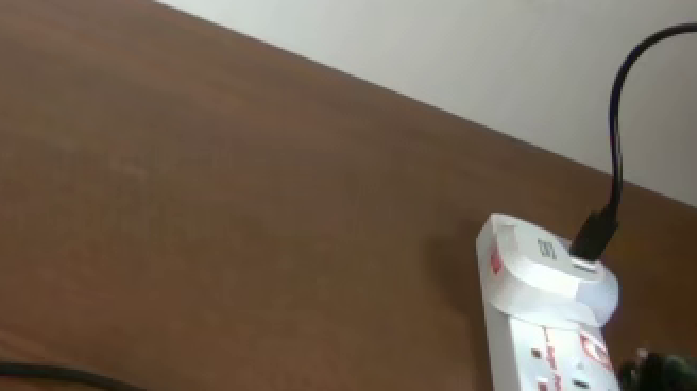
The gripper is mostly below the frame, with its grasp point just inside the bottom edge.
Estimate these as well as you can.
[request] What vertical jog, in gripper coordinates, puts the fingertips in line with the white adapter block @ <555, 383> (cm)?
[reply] It's 18.2 cm down in the gripper's frame.
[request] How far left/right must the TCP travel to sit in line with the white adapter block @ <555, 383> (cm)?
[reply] It comes to 11.8 cm to the right.
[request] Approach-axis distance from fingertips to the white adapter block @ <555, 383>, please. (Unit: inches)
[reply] 7.1 in from the fingertips.
